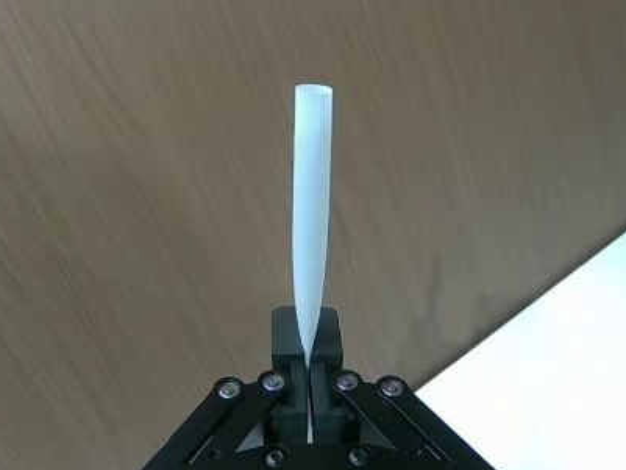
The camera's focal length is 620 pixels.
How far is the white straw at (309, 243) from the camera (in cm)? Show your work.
Physical size ≈ 7.2 cm
Edge pixels: (306, 361), (314, 85)
Size in the image = √((314 − 306)² + (361 − 85)²) = 276 px
Depth = focal length × physical size / size in the image = 620 × 7.2 / 276 = 16.2 cm
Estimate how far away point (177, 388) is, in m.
0.419
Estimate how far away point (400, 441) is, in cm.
14.0
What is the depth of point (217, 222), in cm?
41.3
